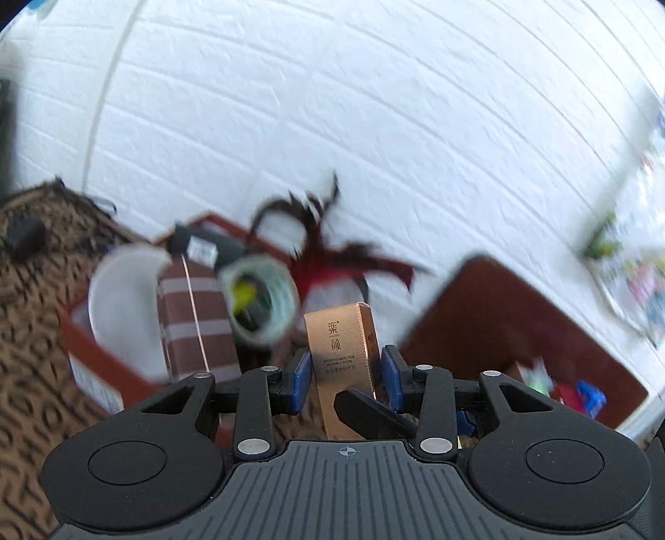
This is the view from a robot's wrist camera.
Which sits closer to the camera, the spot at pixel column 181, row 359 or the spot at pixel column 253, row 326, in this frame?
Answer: the spot at pixel column 181, row 359
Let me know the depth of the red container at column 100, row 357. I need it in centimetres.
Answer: 18.0 cm
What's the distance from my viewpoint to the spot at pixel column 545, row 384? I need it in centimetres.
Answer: 42.9 cm
